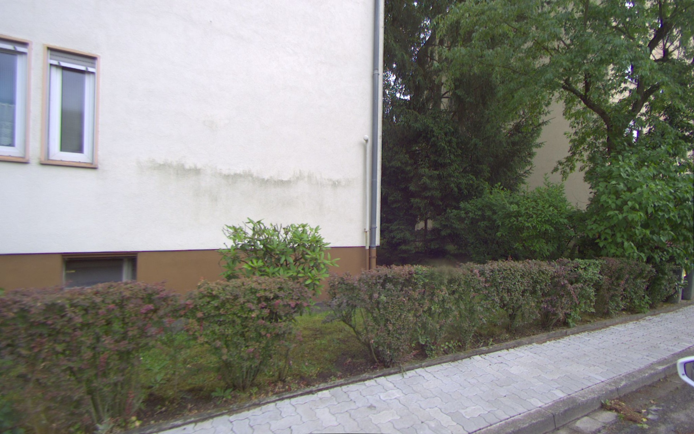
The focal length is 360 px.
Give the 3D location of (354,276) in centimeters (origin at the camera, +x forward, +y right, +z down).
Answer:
(644, 8, 100)

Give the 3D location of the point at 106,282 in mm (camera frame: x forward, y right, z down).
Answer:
(7593, -5192, 1289)

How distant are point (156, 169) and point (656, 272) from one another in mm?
8293

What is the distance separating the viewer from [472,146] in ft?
34.0

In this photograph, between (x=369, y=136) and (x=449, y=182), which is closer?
(x=369, y=136)

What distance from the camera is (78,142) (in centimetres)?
455

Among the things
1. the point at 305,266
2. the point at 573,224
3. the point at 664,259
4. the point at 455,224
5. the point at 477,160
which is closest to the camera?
the point at 305,266

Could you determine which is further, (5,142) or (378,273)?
(378,273)

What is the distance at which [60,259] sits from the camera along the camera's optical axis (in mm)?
4974

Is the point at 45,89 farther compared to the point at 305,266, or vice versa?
the point at 45,89

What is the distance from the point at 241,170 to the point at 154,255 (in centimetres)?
167

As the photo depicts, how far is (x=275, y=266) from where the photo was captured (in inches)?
140

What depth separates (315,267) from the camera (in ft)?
11.9

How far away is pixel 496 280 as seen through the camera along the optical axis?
13.3 ft

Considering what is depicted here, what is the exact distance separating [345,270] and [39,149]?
14.9 ft

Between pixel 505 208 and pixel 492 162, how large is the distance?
5.58m

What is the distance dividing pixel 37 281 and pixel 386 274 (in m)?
6.30

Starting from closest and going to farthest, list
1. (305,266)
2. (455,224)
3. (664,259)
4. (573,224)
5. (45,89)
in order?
(305,266) < (45,89) < (664,259) < (573,224) < (455,224)

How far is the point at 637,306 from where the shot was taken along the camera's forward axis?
19.3ft

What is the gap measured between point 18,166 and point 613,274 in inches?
323

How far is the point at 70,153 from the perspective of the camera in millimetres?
4508

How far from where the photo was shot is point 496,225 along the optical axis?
266 inches

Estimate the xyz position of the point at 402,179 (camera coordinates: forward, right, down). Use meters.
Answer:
(11.37, 1.67, -1.21)
